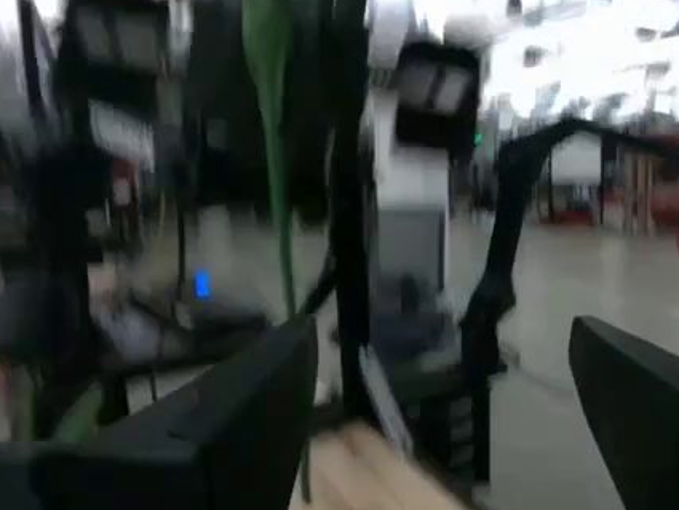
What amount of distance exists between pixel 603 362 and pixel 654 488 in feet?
0.070

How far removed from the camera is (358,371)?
0.767m

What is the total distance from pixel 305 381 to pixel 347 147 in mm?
155

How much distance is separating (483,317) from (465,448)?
0.757 feet

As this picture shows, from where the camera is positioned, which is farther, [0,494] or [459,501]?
[459,501]

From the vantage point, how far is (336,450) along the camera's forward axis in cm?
71.6

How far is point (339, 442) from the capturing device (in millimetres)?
733

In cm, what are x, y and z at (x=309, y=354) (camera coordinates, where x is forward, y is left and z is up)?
(9.8, 0.5, -1.8)

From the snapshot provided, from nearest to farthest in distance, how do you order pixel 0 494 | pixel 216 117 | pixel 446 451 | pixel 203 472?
pixel 0 494
pixel 203 472
pixel 216 117
pixel 446 451

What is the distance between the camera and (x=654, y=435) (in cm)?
7.3

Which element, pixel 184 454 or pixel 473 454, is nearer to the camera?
pixel 184 454

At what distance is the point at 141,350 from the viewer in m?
1.011

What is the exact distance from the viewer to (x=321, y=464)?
2.249 feet

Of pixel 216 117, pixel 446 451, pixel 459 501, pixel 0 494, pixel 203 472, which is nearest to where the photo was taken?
pixel 0 494

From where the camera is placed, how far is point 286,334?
3.84 inches

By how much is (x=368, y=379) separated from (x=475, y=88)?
1.854ft

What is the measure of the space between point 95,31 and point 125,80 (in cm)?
2.5

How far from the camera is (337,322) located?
0.753 m

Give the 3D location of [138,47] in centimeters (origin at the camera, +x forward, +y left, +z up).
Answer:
(24.5, 9.1, 9.5)

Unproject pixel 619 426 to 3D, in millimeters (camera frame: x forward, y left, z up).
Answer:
(82, -47, -29)

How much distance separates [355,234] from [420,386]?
296 mm

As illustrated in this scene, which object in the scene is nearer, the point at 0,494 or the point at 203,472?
the point at 0,494

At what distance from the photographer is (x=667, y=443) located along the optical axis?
7.0 cm
